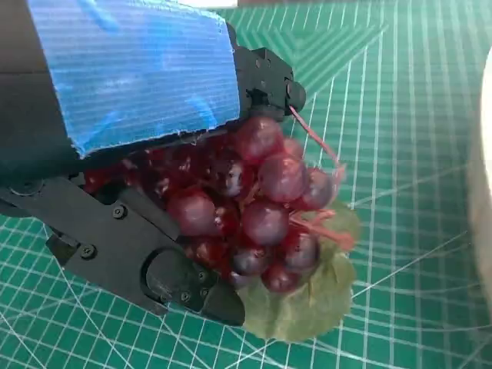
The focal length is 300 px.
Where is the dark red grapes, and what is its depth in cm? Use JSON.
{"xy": [261, 208], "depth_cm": 10.6}
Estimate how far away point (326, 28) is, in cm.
24.0
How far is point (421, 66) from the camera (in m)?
0.20
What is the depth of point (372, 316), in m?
0.12
